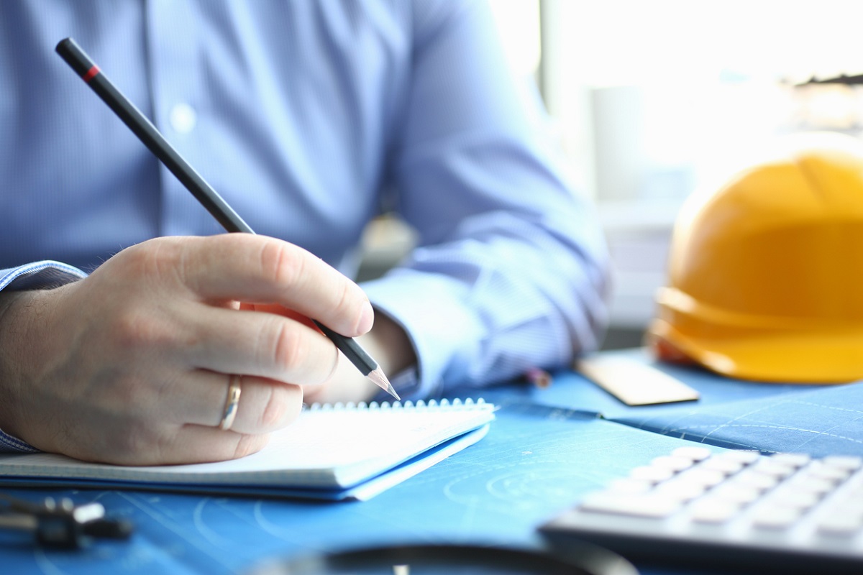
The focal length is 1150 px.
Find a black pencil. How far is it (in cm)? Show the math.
Position in the image: (195, 182)
Opposite edges: (61, 40), (398, 397)
Size in pixels = √((398 - 61)² + (397 - 40)²) = 491 px
Physical size ≈ 18.9 cm
Distance from the camera = focal length × physical size / size in pixels = 1150 × 18.9 / 491 = 44.3 cm
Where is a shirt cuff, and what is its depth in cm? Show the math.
Position in the image: (428, 325)
Opposite edges: (403, 268), (454, 380)
Size in pixels = √((454 - 403)² + (380 - 268)²) = 123 px
Physical size ≈ 6.0 cm
Distance from the camera = focal length × physical size / size in pixels = 1150 × 6.0 / 123 = 56.1 cm
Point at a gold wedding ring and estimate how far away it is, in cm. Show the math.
Position in the image: (230, 403)
Opposite edges: (224, 430), (237, 375)
Size in pixels = √((237 - 224)² + (430 - 375)²) = 57 px
Physical size ≈ 2.0 cm
Distance from the camera = focal length × physical size / size in pixels = 1150 × 2.0 / 57 = 40.4 cm
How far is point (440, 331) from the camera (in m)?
0.547
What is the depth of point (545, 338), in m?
0.603
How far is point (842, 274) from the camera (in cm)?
58.6
